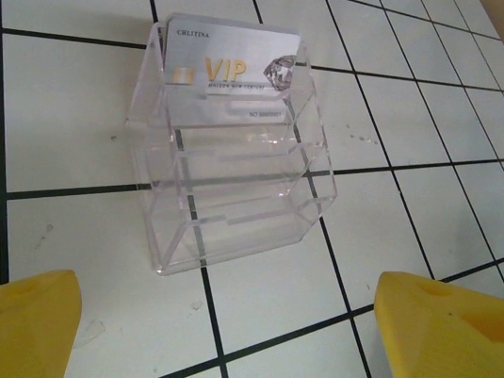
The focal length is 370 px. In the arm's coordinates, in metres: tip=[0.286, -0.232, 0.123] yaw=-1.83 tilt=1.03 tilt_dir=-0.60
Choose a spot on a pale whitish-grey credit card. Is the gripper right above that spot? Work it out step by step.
Pale whitish-grey credit card: pixel (216, 57)
Where the gripper would land: (114, 317)
Error right in the picture ≈ 0.022 m
Error up in the picture ≈ 0.127 m
Picture right, in the arm's axes = (cos(yaw), sin(yaw)) = (cos(-1.83), sin(-1.83)) = (-0.256, -0.967)
Picture up, in the arm's axes = (-sin(yaw), cos(yaw)) = (0.967, -0.256)
Move = error right × picture right + error up × picture up = 0.022 × (-0.256, -0.967) + 0.127 × (0.967, -0.256) = (0.117, -0.054) m
New position = tip + move = (0.286, -0.232) + (0.117, -0.054) = (0.403, -0.286) m
Length of the move = √(0.117² + (-0.054)²) = 0.129 m
Lined up (within 0.02 m)? 0.129 ≥ 0.02, so no
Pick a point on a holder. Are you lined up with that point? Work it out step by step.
Holder: pixel (228, 196)
Where the gripper would land: (114, 317)
Error right in the picture ≈ 0.062 m
Error up in the picture ≈ 0.073 m
Picture right, in the arm's axes = (cos(yaw), sin(yaw)) = (cos(-1.83), sin(-1.83)) = (-0.256, -0.967)
Picture up, in the arm's axes = (-sin(yaw), cos(yaw)) = (0.967, -0.256)
Move = error right × picture right + error up × picture up = 0.062 × (-0.256, -0.967) + 0.073 × (0.967, -0.256) = (0.055, -0.079) m
New position = tip + move = (0.286, -0.232) + (0.055, -0.079) = (0.341, -0.311) m
Length of the move = √(0.055² + (-0.079)²) = 0.096 m
Lined up (within 0.02 m)? 0.096 ≥ 0.02, so no
